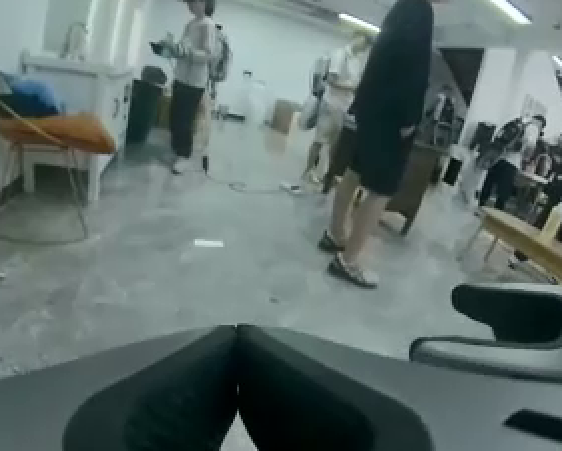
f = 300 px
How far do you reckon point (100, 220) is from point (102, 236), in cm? 16.8cm.
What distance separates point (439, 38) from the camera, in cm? 515.3cm.
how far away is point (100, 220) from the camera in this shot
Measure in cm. 150.3cm.
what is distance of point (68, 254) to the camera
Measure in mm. 1179mm.
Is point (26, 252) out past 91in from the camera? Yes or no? No.
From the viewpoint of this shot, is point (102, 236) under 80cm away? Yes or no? No.
